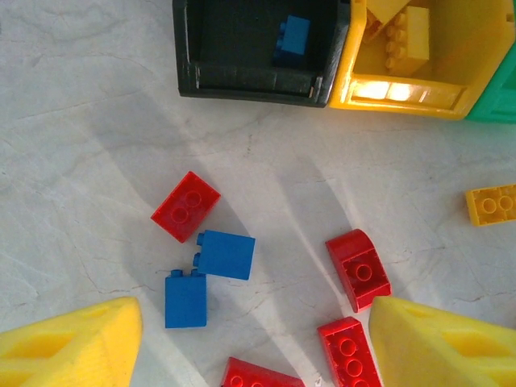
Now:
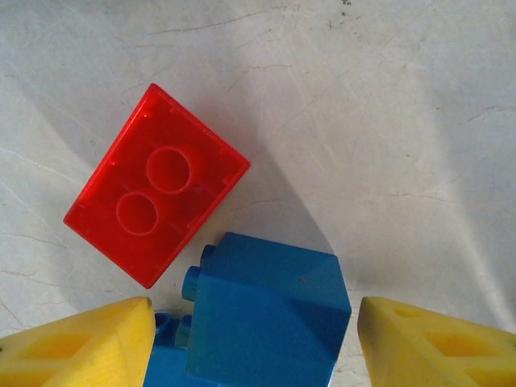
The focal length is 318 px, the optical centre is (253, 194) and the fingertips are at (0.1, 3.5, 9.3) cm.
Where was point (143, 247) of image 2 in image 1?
[181, 228]
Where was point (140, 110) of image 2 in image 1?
[185, 179]
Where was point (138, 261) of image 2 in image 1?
[178, 232]
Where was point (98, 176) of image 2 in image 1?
[167, 201]
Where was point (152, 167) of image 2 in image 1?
[186, 198]
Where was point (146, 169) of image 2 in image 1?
[184, 199]
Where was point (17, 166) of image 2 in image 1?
[113, 205]
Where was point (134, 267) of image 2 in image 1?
[177, 235]
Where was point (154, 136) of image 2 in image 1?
[188, 187]
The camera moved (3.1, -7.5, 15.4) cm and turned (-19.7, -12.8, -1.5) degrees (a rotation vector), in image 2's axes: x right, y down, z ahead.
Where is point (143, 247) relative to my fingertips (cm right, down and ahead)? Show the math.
Same point in image 1: (181, 228)
Lens distortion: small
Without the rotation = (181, 228) rotated by (19.7, 12.8, 1.5) degrees = (254, 116)
Parallax in y = 116 - 247 = -131 px
Pixels from centre = 116 - 194 = -78 px
Depth = (focal length * move down - pixels from centre * move ahead) / parallax = (318 * (-7.5) - (-78) * 15.4) / (-131) = (-2385 - (-1201.2)) / (-131) = -1183.8 / (-131) = 9.0 cm
Right of the camera = (x - centre x) * depth / focal length = (143 - 253) * 9.0 / 318 = -3.1 cm
Down from the camera = (y - centre y) * depth / focal length = (247 - 194) * 9.0 / 318 = 1.5 cm
Offset = (right, down, depth) - fingertips = (-3.1, 1.5, 9.0) - (0.1, 3.5, 9.3) = (-3.2, -2.0, -0.3) cm
If I closed now, would that point be between the fingertips? no
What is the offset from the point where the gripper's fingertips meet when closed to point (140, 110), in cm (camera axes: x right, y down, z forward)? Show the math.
Same point in image 1: (185, 179)
Lens distortion: small
Without the rotation = (185, 179) rotated by (19.7, 12.8, 1.5) degrees = (257, 63)
Parallax in x = 257 - 140 = 117 px
Pixels from centre = 257 - 253 = 4 px
Depth = (focal length * move right - pixels from centre * move ahead) / parallax = (318 * 3.1 - 4 * 15.4) / 117 = (985.8 - 61.6) / 117 = 924.2 / 117 = 7.9 cm
Right of the camera = (x - centre x) * depth / focal length = (140 - 253) * 7.9 / 318 = -2.8 cm
Down from the camera = (y - centre y) * depth / focal length = (110 - 194) * 7.9 / 318 = -2.1 cm
Offset = (right, down, depth) - fingertips = (-2.8, -2.1, 7.9) - (0.1, 3.5, 9.3) = (-2.9, -5.6, -1.4) cm
If I closed now, would that point be between the fingertips? no
